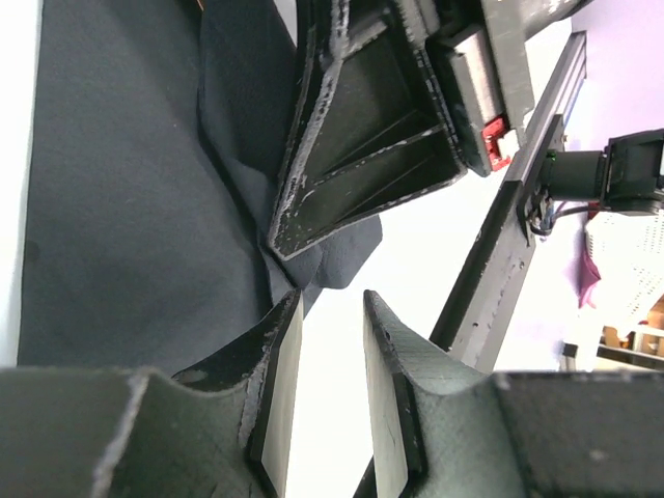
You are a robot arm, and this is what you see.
Give an estimate of the distance between the dark sheet at pixel (115,208) and point (26,278). Measure in centimetres. Digits only. 3.1
Need to know how much deeper point (147,52) is than point (275,465). Measure in centimetres. Digits only. 4.8
How far into the scene is the dark sheet at pixel (115,208), counting from the camera, in centimetres? Digits only. 12.8
Depth-wise, which is further back, point (309,415) or point (215,254)? point (309,415)
Along the viewing direction, how far away is point (201,92), in centimetres? Digits only. 14.6
Tell me how far into the scene point (26,278) sits, measured from the camera. Measure in centimetres. Digits only. 11.2
